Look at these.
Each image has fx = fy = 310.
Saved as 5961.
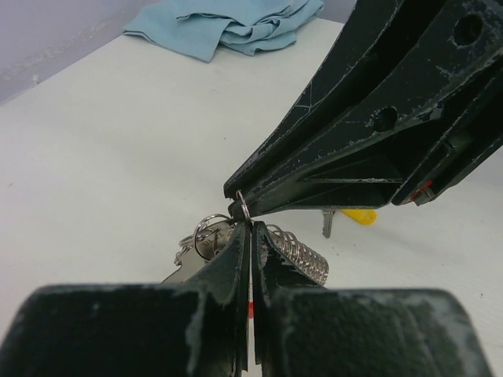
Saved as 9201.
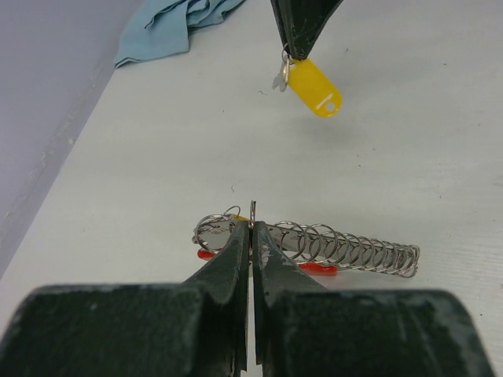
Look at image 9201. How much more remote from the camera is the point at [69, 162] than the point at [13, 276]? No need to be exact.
around 0.08 metres

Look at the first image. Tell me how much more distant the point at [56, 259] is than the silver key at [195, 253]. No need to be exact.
around 0.13 metres

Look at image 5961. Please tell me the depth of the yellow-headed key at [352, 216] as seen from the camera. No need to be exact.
around 0.32 metres

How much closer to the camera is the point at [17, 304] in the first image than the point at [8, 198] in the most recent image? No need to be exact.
0.23 metres

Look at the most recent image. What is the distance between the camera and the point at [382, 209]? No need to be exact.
around 0.26 metres

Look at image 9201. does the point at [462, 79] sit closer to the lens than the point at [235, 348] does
no

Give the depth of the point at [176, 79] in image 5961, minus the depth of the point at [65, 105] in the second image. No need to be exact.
-0.09 metres

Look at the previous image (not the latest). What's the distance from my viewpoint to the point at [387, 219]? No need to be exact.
around 0.32 metres

